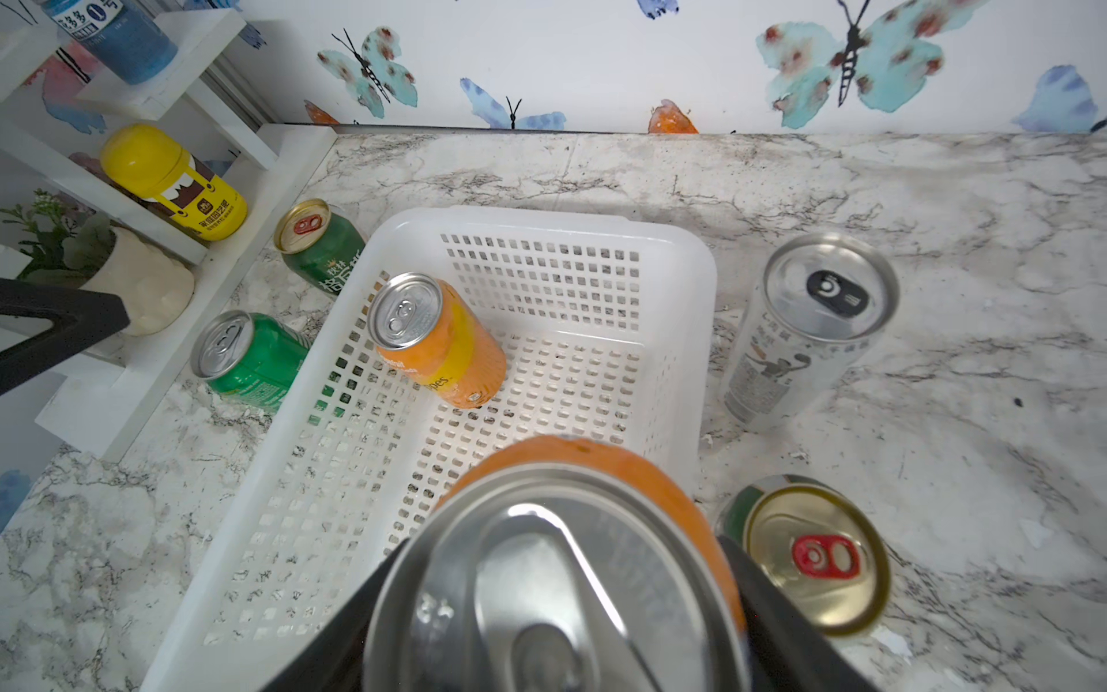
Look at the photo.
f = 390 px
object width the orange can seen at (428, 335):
58 millimeters.
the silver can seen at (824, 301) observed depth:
172 millimeters.
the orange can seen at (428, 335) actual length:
115 millimeters.
